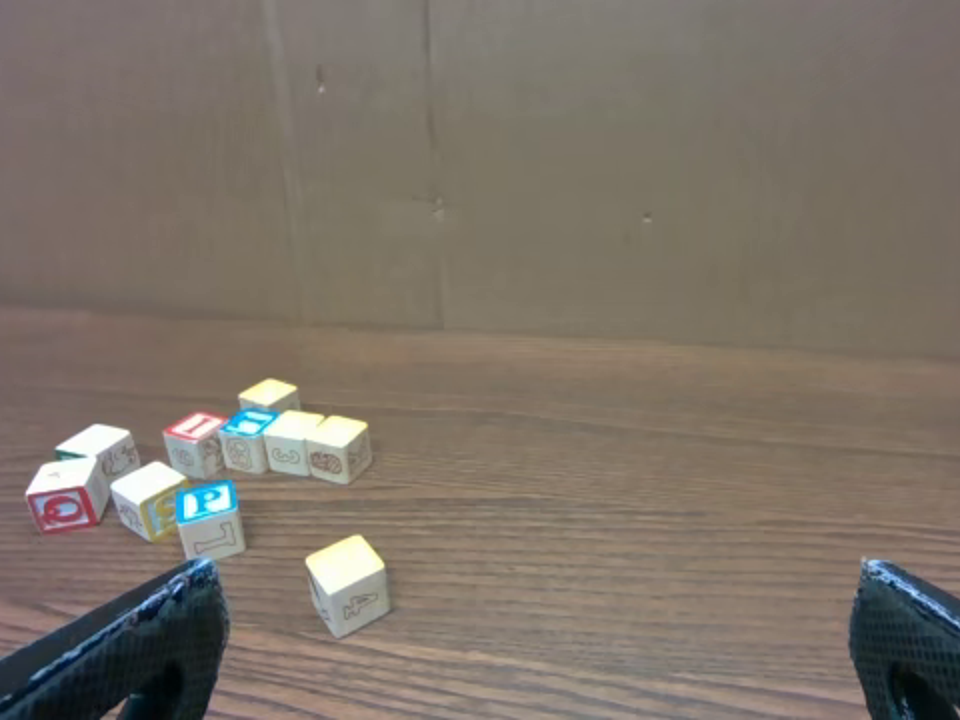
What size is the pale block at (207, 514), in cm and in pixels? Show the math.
Actual span ≈ 4.0 cm
Opposite edges: (202, 487), (217, 558)
Span in pixels = √((217 − 202)² + (558 − 487)²) = 73 px
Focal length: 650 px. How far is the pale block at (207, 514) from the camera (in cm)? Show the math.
Distance from the camera = focal length × actual span / span in pixels = 650 × 4.0 / 73 = 35.6 cm
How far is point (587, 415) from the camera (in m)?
0.506
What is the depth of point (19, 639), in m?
0.308
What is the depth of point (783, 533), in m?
0.385
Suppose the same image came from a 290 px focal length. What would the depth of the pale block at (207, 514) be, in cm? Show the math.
Distance from the camera = focal length × actual span / span in pixels = 290 × 4.0 / 73 = 15.9 cm
